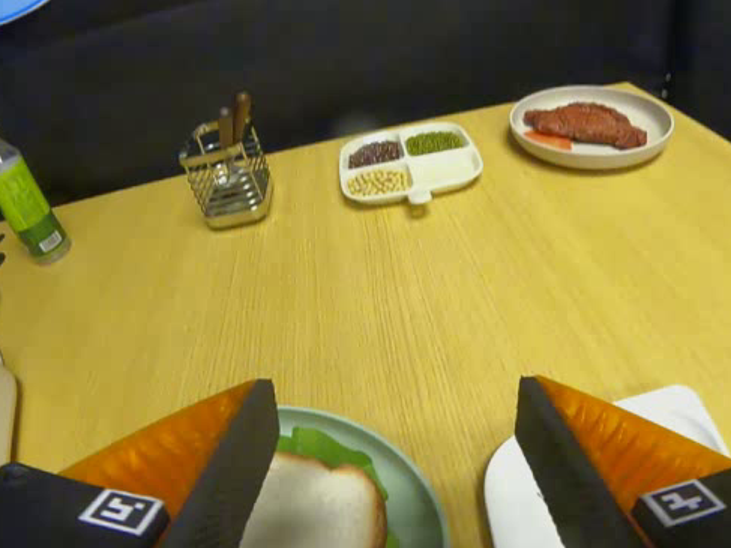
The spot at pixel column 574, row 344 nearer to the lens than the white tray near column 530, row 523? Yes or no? no
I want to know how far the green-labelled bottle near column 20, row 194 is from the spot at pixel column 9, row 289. 135 millimetres
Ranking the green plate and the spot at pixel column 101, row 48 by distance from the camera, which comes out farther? the spot at pixel column 101, row 48
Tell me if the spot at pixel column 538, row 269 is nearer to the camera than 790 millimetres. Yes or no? yes
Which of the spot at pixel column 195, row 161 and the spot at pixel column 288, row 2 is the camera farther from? the spot at pixel column 288, row 2
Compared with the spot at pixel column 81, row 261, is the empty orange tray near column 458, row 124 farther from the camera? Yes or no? No empty orange tray in view, so I can't say.
